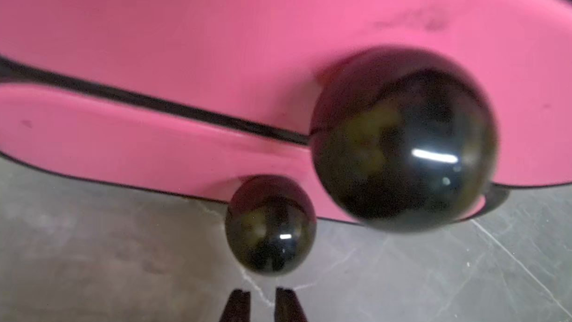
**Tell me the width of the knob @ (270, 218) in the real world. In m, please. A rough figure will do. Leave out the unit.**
0.03

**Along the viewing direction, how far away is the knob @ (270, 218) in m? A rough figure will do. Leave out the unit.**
0.10

